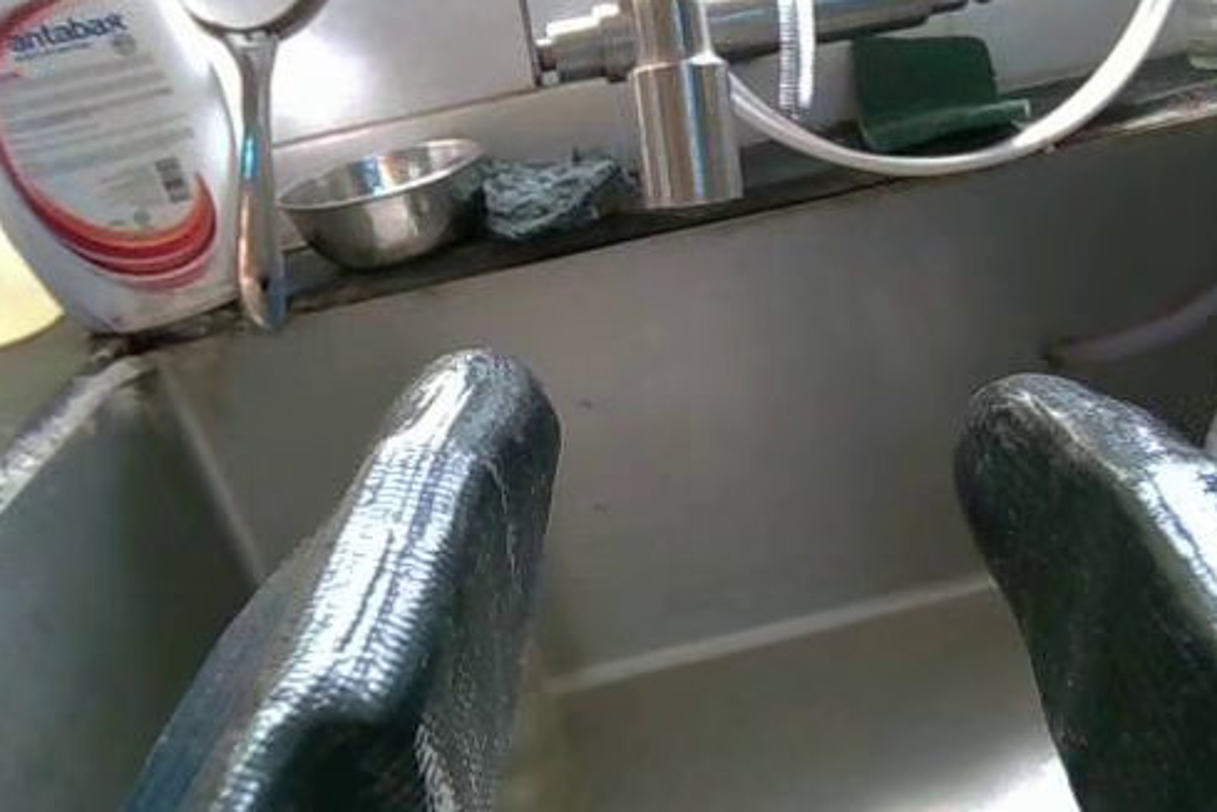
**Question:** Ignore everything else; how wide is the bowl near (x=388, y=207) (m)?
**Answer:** 0.075 m.

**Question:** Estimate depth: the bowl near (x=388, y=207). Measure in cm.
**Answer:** 39.9 cm.

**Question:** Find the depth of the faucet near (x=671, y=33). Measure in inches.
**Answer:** 8.9 in.

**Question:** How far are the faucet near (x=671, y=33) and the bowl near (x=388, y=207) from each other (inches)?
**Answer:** 8.3 in.

